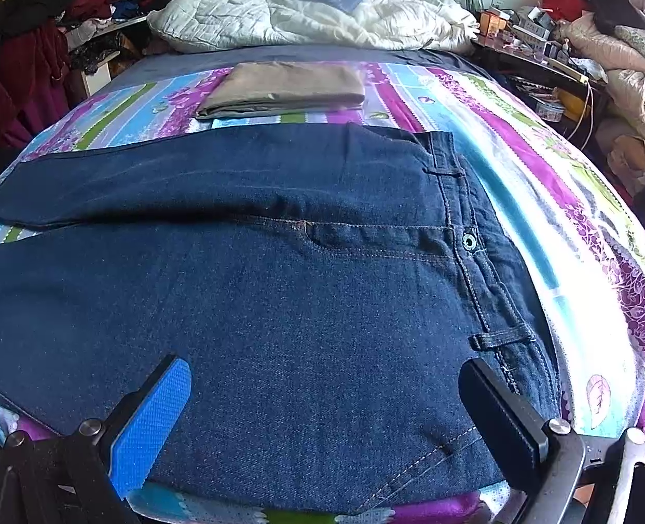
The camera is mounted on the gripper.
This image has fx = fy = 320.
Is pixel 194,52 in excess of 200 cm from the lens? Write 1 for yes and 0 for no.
0
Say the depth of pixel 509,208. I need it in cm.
32.2 cm
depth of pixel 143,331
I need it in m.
0.207 m
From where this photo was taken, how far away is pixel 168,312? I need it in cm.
21.8 cm
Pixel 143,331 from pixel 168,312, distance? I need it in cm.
2.5 cm
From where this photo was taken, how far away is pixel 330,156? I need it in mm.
351 mm
